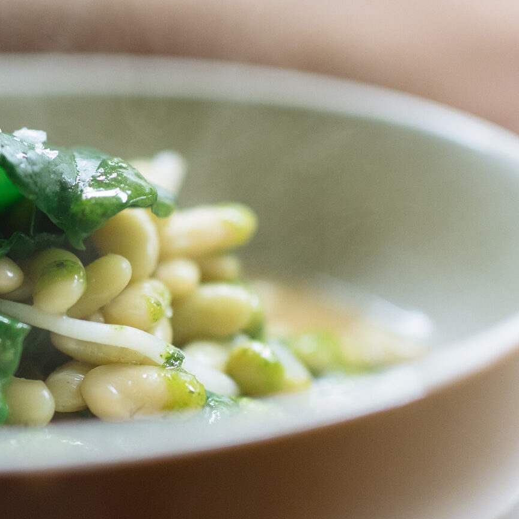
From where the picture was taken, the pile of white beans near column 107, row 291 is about 22 cm away.
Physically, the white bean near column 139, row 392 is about 2 cm in length.
